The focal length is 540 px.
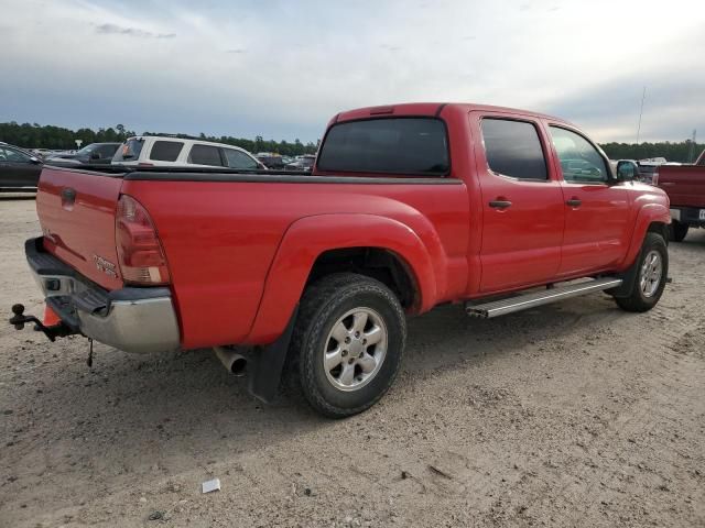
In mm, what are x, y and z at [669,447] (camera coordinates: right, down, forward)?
(1702, 986, 2898)

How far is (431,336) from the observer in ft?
15.3

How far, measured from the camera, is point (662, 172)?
10188 millimetres

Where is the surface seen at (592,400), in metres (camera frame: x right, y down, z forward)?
(1.53, 0.87, 3.44)

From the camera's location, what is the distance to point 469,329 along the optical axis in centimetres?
487

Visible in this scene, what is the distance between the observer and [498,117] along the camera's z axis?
4.03m

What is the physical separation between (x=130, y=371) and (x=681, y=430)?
3498 mm

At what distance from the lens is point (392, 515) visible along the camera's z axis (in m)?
2.32

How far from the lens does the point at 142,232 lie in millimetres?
2318

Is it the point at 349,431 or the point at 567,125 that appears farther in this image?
the point at 567,125

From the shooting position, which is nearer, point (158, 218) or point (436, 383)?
point (158, 218)

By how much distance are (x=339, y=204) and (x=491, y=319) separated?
2.76 meters

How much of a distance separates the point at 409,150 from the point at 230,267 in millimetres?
1927

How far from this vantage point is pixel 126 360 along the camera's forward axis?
3.93 meters

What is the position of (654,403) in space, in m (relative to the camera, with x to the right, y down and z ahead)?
(1.92, 0.88, 3.42)

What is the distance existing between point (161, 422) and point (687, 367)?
3.71 meters

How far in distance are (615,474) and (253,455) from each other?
180 cm

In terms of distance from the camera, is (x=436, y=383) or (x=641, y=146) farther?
(x=641, y=146)

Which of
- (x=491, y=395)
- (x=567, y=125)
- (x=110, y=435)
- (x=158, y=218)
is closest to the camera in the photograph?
(x=158, y=218)

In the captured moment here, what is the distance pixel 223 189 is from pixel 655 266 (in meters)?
4.84

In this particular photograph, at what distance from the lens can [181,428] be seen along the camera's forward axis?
3045 mm

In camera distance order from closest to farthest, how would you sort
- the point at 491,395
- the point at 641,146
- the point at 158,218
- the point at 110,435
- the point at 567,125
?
the point at 158,218 → the point at 110,435 → the point at 491,395 → the point at 567,125 → the point at 641,146

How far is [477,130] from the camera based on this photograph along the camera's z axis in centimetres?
380
